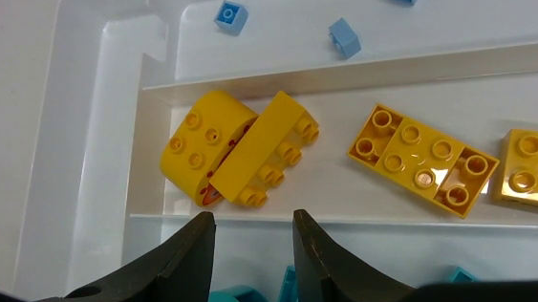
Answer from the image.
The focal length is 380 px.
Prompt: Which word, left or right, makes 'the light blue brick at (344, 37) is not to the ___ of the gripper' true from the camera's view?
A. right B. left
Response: B

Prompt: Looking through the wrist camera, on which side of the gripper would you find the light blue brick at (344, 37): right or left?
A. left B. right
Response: B

